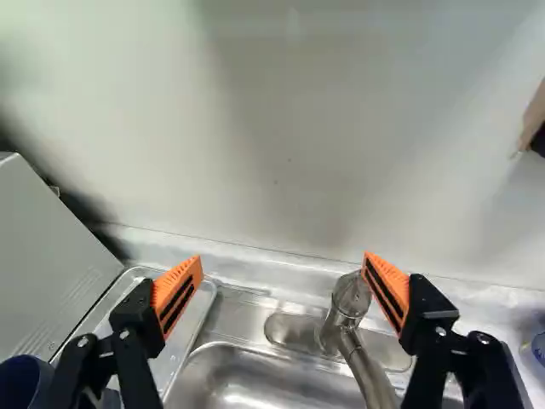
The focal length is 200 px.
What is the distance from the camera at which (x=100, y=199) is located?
428 millimetres

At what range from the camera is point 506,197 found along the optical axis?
0.241m

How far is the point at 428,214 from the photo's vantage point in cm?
28.1

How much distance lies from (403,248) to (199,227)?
1.240 feet

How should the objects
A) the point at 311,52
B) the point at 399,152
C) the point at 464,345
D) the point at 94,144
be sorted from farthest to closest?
the point at 94,144 → the point at 399,152 → the point at 311,52 → the point at 464,345

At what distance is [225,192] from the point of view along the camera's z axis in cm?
33.5

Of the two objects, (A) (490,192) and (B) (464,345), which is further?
(A) (490,192)

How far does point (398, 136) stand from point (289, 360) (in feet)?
1.279

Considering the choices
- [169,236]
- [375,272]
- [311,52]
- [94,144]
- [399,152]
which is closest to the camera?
[375,272]

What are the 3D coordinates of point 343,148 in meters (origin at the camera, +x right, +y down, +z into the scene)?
(0.076, -0.078, 0.245)

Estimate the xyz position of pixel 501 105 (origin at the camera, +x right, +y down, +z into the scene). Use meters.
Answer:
(0.207, -0.102, 0.183)

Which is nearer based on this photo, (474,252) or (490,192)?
(490,192)

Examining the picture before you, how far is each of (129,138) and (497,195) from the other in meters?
0.503

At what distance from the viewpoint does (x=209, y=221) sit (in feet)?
1.303

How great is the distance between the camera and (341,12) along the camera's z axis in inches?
6.54

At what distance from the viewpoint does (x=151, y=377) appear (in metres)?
0.086

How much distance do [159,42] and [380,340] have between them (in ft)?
1.764

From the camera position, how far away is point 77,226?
36.2 centimetres

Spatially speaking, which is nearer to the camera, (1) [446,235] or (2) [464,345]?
(2) [464,345]

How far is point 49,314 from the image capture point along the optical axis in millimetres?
337

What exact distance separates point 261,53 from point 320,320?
427 millimetres

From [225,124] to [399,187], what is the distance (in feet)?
0.779

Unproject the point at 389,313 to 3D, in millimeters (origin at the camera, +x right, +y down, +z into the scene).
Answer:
(73, 67, 136)
